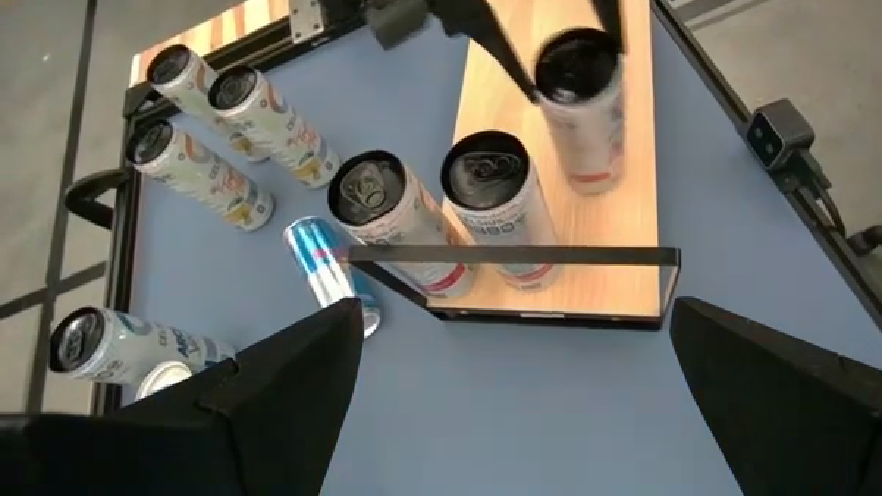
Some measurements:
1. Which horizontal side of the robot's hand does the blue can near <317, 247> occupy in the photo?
left
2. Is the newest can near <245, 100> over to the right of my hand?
no
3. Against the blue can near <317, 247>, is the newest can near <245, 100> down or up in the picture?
up
